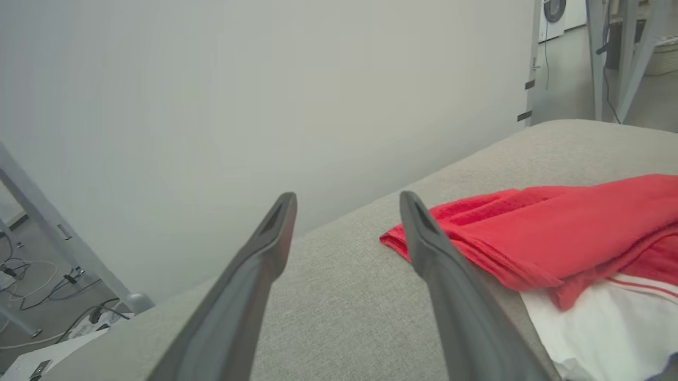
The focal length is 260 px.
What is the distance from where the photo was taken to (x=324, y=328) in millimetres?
259

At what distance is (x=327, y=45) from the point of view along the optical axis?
520 mm

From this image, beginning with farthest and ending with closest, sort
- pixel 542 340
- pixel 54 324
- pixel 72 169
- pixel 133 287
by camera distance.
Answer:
pixel 54 324
pixel 133 287
pixel 72 169
pixel 542 340

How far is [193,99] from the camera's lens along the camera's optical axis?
0.47 meters

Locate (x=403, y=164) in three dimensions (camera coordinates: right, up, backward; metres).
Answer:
(0.177, 0.048, -0.702)

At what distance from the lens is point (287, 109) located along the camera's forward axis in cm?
54.2

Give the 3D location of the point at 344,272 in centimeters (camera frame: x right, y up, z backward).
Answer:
(0.7, -11.2, -32.0)

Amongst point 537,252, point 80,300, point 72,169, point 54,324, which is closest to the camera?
point 537,252

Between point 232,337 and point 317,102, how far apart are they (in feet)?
1.78

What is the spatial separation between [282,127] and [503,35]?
623mm

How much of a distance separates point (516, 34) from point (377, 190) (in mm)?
556

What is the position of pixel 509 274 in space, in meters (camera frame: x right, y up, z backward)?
(0.155, -0.084, -0.230)

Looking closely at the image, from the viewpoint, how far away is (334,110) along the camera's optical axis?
579 mm

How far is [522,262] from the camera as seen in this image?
226 millimetres

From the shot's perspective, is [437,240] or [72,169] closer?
[437,240]

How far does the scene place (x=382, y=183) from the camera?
700 mm

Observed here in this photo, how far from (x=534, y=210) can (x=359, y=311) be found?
8.86 inches

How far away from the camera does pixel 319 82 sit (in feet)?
1.78

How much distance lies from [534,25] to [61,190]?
1.16 m

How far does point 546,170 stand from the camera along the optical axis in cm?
40.9

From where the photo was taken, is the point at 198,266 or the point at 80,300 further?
the point at 80,300

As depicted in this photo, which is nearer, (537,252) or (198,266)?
(537,252)

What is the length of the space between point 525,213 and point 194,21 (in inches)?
22.47
